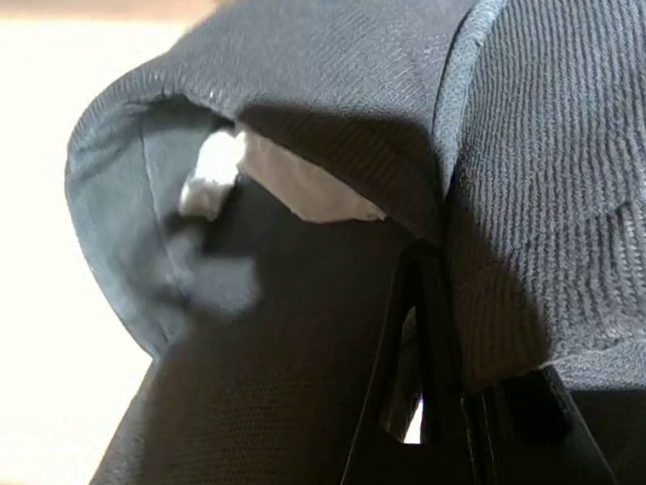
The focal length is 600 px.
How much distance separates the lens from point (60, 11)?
417 mm

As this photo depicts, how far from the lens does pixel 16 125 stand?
1.437ft

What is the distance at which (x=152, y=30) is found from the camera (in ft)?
1.364

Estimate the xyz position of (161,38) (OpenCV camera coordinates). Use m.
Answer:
(-0.104, -0.133, 0.416)

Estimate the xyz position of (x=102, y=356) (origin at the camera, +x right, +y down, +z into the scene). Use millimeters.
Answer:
(-168, 89, 479)

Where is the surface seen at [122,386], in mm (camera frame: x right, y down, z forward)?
(-155, 113, 483)

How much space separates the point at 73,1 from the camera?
0.415 m

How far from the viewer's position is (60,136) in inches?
17.18

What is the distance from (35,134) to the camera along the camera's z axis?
17.27 inches

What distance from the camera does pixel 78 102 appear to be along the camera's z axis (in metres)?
0.430

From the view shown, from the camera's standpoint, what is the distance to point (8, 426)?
0.499 meters

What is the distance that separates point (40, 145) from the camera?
0.440 meters
